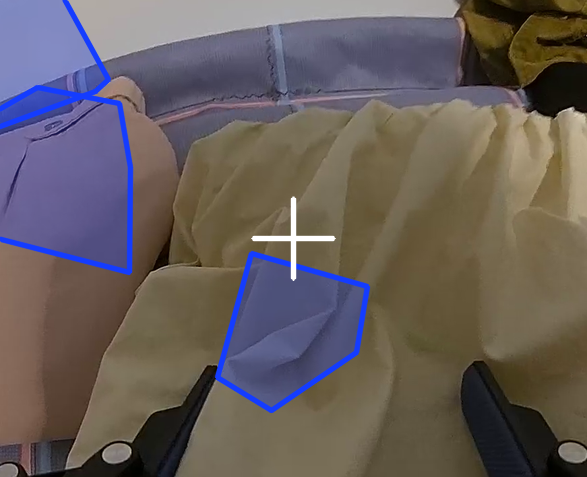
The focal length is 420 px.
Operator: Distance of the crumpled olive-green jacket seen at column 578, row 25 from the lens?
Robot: The camera is 0.247m from the crumpled olive-green jacket seen at column 578, row 25.
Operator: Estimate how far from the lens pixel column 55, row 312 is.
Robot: Somewhere near 0.140m.
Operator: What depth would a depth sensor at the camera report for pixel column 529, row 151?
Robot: 0.155m or so.
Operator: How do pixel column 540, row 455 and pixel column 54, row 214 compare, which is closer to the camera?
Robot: Pixel column 540, row 455 is closest.
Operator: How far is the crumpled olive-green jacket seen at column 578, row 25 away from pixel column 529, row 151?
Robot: Looks like 0.209m.
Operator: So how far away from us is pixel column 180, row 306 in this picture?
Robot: 0.128m from the camera.
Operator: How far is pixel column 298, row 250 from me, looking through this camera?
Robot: 0.121m, roughly.
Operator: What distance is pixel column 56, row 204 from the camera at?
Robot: That's 0.183m.
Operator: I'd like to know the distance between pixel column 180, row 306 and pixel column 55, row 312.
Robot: Best guess: 0.058m.
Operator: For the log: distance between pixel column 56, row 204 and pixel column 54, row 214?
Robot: Straight line: 0.008m.
